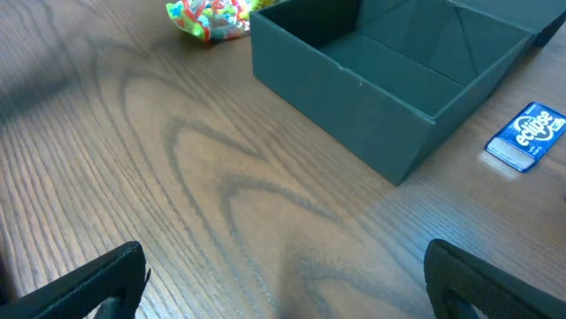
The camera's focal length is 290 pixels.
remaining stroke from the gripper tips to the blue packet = 16.9 cm
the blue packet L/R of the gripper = Right
